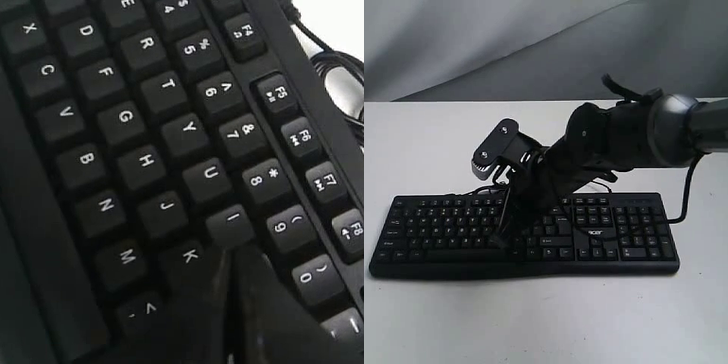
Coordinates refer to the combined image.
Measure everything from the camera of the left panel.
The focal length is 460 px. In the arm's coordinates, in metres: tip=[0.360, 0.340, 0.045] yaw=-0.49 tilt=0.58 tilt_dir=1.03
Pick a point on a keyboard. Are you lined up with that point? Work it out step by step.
Keyboard: at (105, 136)
Spot straight below the gripper: (225, 299)
Offset right in the image ~ -0.043 m
Offset up in the image ~ 0.055 m
Image right, in the arm's axes = (cos(yaw), sin(yaw)) = (cos(-0.49), sin(-0.49)) = (0.882, -0.471)
Image up, in the arm's axes = (-sin(yaw), cos(yaw)) = (0.471, 0.882)
Move = offset right * image right + offset up * image up = -0.043 * (0.882, -0.471) + 0.055 * (0.471, 0.882) = (-0.012, 0.069) m
Goal = tip + move = (0.360, 0.340) + (-0.012, 0.069) = (0.348, 0.409) m
Distance to move = sqrt((-0.012)**2 + 0.069**2) = 0.070 m
Lined up (within 0.02 m)? 0.070 >= 0.02, so no
